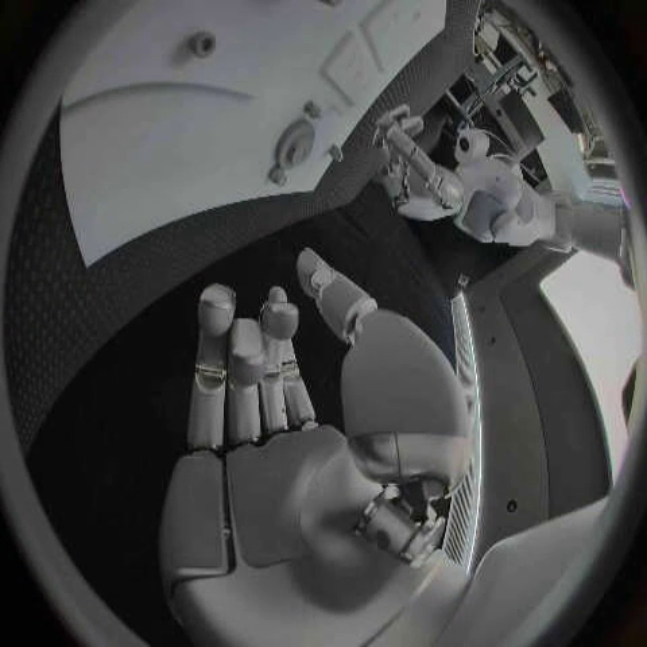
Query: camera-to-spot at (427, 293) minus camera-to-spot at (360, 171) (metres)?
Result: 1.60m
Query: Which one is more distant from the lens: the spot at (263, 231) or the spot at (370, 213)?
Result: the spot at (370, 213)
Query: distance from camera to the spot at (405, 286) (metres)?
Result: 1.69m
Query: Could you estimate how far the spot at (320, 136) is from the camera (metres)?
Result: 0.22m
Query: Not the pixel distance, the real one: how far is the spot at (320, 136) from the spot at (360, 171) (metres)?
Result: 0.34m
